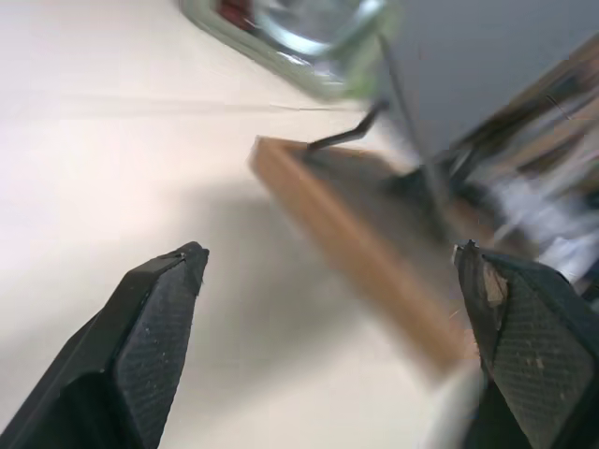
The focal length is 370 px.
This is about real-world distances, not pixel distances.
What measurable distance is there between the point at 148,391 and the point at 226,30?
521 mm

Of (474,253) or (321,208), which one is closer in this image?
(474,253)

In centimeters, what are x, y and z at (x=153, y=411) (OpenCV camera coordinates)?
(-2.8, 3.5, 6.9)

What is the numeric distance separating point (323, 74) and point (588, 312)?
22.13 inches

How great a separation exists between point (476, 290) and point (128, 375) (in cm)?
7.7

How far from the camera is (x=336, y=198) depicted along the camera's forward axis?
0.17 metres

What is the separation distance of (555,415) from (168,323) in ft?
0.24

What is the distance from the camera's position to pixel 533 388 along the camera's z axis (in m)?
0.07

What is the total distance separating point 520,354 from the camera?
73mm

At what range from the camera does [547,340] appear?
2.57 inches

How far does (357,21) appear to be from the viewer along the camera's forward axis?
1.735 ft

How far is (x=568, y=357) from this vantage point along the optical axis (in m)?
0.06

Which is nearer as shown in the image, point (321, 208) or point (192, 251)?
point (192, 251)

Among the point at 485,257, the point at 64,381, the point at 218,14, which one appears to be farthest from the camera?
the point at 218,14

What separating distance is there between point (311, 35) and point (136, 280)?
0.54 metres

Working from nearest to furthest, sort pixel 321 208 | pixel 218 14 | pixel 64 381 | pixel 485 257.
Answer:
pixel 64 381 → pixel 485 257 → pixel 321 208 → pixel 218 14

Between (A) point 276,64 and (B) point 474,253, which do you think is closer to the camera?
(B) point 474,253

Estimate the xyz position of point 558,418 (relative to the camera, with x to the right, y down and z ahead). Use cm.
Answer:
(4.5, 3.3, 6.3)

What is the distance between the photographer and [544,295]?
0.07 metres

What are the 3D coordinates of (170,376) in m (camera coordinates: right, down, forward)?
(-0.028, 0.032, 0.079)

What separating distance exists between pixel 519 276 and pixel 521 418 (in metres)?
0.03

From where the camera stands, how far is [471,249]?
0.09 metres

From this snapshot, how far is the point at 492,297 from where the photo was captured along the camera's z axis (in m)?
0.08
